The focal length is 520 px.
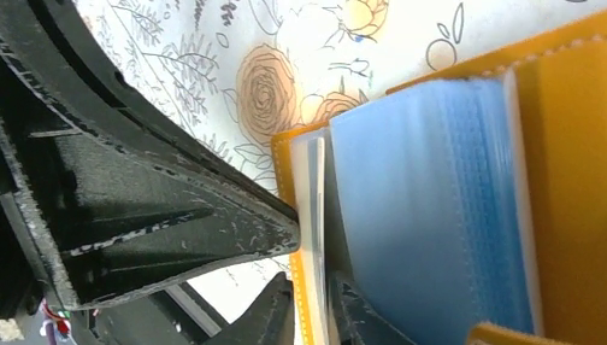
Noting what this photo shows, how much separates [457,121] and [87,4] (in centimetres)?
27.6

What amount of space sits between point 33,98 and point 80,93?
1.3 centimetres

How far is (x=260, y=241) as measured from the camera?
18.4 centimetres

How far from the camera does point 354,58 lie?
0.17 meters

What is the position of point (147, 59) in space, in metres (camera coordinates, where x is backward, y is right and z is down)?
(-0.272, -0.079, -0.057)

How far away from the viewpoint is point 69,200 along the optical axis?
167 mm

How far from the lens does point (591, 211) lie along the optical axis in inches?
3.72

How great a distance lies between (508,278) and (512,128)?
0.097 ft

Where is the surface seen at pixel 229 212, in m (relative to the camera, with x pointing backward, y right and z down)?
(-0.177, -0.025, 0.014)

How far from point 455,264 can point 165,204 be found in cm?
10.2

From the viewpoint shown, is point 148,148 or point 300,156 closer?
point 148,148

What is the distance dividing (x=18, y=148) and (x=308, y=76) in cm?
9.5

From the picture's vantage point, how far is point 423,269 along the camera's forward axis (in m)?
0.11

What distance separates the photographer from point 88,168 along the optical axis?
0.533ft

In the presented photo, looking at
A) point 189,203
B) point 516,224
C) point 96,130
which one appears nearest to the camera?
point 516,224

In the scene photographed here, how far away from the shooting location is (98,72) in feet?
0.54

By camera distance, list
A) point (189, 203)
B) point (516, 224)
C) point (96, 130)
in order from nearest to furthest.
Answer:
point (516, 224)
point (96, 130)
point (189, 203)

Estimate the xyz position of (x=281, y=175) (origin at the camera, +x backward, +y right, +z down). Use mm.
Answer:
(-202, -9, 2)

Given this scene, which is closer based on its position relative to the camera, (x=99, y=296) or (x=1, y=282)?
(x=1, y=282)

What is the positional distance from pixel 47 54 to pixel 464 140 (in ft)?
0.36

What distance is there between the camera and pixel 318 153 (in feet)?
0.53

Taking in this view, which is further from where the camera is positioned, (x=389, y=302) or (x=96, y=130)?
(x=96, y=130)

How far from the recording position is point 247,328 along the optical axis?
3.83 inches
